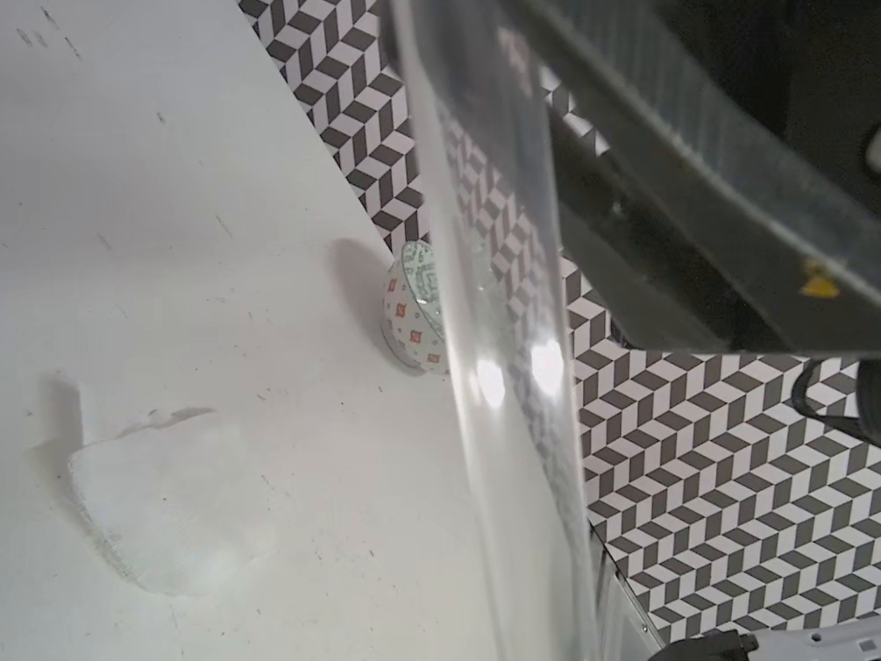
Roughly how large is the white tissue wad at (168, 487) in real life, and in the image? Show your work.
Real size ≈ 7.8 cm
Edge pixels: (142, 424), (212, 592)
Apparent size = √((212 - 142)² + (592 - 424)²) = 182 px
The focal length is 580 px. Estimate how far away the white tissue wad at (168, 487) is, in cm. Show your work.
Depth = focal length × real size / apparent size = 580 × 7.8 / 182 = 24.9 cm
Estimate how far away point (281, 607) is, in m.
0.28
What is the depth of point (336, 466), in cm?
36.7
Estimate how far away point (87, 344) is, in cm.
26.1
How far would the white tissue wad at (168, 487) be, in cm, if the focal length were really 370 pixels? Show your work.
Depth = focal length × real size / apparent size = 370 × 7.8 / 182 = 15.9 cm
